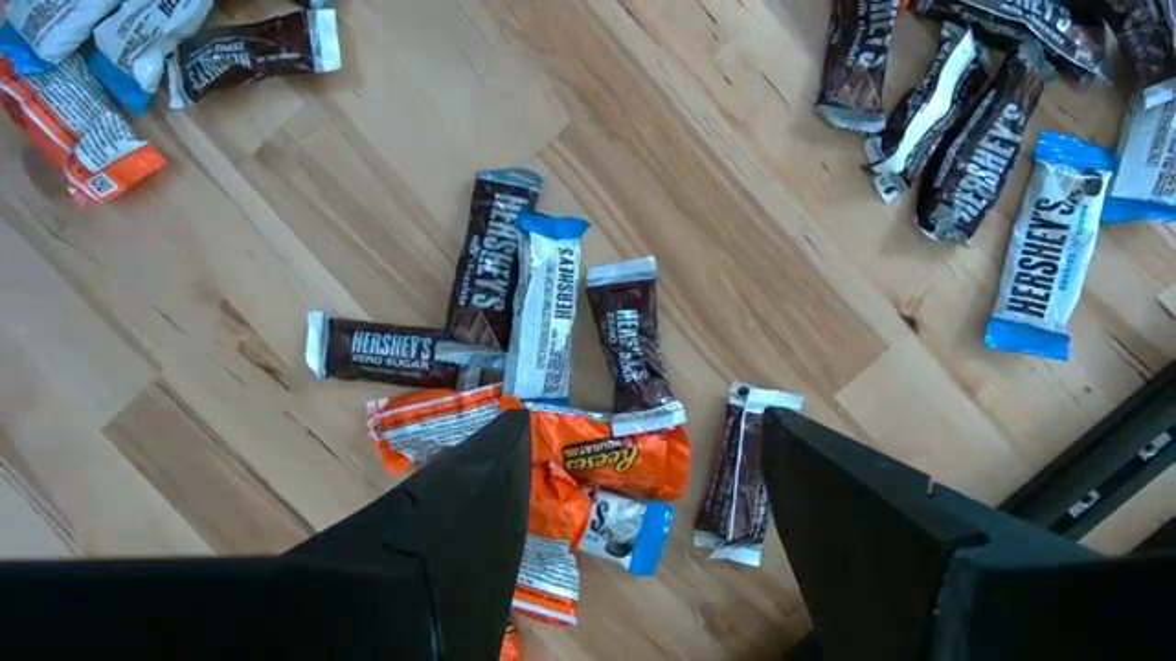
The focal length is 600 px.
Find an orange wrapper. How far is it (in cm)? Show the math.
Location: (631, 465)
Opposite edges: (601, 485), (611, 424)
Size in the image = √((611 - 601)² + (485 - 424)²) = 62 px
Physical size ≈ 2.7 cm
Depth = focal length · physical size / size in the image = 600 · 2.7 / 62 = 26.1 cm
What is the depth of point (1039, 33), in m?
0.241
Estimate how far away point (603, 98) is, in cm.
26.4
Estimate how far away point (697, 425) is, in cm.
27.1
